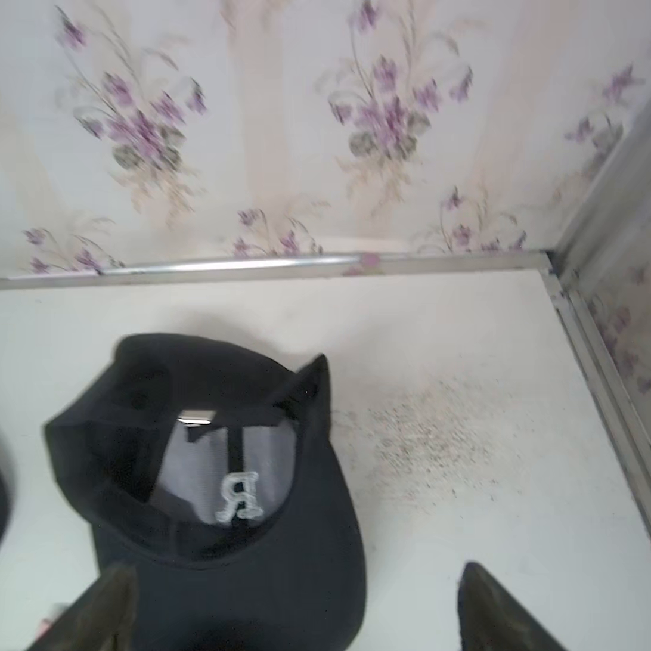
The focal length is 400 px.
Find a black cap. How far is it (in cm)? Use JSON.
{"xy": [253, 574], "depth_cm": 25.6}
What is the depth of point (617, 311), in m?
0.407
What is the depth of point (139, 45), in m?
0.306
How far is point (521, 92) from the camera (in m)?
0.326
